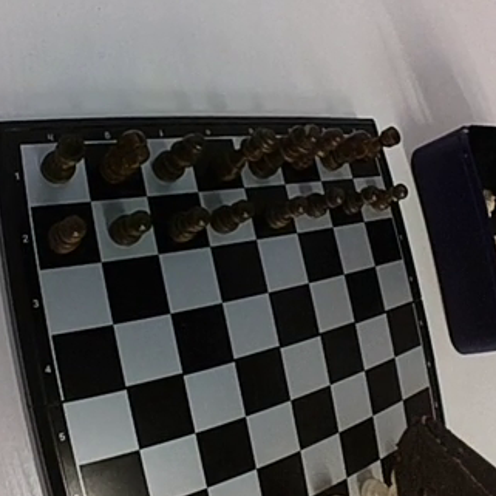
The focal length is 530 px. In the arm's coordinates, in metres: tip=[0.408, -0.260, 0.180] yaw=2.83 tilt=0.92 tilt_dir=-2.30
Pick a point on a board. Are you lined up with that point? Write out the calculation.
Board: at (221, 379)
Spot straight below the gripper: (13, 407)
Gap right in the image ≈ 0.106 m
Gap up in the image ≈ 0.017 m
Image right, in the arm's axes = (cos(yaw), sin(yaw)) = (cos(2.83), sin(2.83)) = (-0.952, 0.307)
Image up, in the arm's axes = (-sin(yaw), cos(yaw)) = (-0.307, -0.952)
Move = gap right × image right + gap up × image up = 0.106 × (-0.952, 0.307) + 0.017 × (-0.307, -0.952) = (-0.106, 0.016) m
New position = tip + move = (0.408, -0.260) + (-0.106, 0.016) = (0.302, -0.244) m
Distance to move = √((-0.106)² + 0.016²) = 0.107 m
Lined up (within 0.02 m)? 0.107 ≥ 0.02, so no
